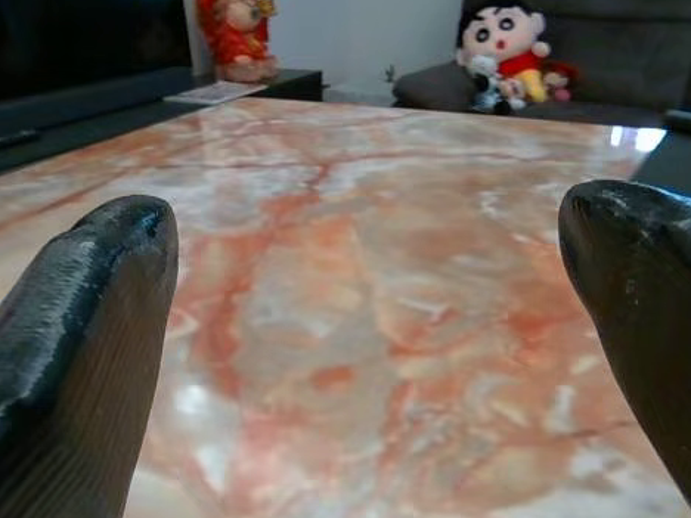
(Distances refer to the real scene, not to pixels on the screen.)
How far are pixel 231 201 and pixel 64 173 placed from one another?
24.0 cm

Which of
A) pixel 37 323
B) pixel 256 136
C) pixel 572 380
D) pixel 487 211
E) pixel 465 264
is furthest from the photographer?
pixel 256 136

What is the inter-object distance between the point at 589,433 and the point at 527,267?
0.166 m

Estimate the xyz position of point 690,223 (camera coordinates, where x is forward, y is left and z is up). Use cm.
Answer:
(7.6, -4.2, 0.4)

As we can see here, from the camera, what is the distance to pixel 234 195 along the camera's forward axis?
22.87 inches

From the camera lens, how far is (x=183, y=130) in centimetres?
83.4

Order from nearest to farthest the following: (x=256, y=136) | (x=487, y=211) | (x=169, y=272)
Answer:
1. (x=169, y=272)
2. (x=487, y=211)
3. (x=256, y=136)

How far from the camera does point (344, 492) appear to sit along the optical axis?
0.256 meters

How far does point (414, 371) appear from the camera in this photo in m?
0.330

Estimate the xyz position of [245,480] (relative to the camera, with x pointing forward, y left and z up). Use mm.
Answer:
(261, 44, -96)

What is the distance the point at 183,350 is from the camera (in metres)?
0.349

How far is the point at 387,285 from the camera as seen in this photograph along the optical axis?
16.36 inches

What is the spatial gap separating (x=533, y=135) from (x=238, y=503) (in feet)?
2.075

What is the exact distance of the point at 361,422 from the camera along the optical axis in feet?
0.962

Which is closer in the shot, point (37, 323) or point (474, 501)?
point (37, 323)

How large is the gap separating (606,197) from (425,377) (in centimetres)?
24.4

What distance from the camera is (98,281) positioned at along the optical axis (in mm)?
66

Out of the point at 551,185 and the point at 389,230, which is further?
the point at 551,185

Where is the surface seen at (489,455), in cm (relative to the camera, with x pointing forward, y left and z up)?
(27.5, -6.4, -8.8)

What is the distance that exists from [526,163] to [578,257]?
1.901 ft

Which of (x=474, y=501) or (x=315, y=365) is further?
(x=315, y=365)

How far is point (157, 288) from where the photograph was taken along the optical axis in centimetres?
8.5

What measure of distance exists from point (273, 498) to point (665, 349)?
0.208 meters
